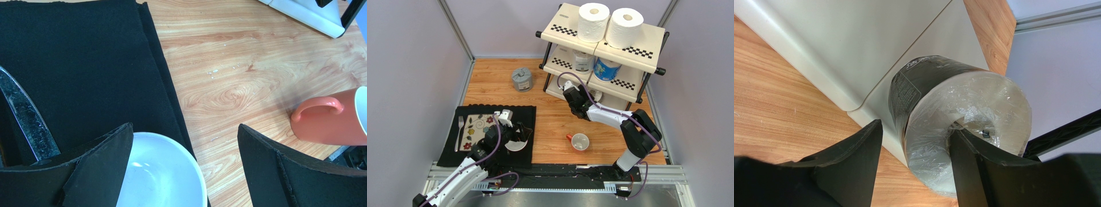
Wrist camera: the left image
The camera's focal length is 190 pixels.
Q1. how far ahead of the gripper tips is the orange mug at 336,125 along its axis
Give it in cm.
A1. 6.5

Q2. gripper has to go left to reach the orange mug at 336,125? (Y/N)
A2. N

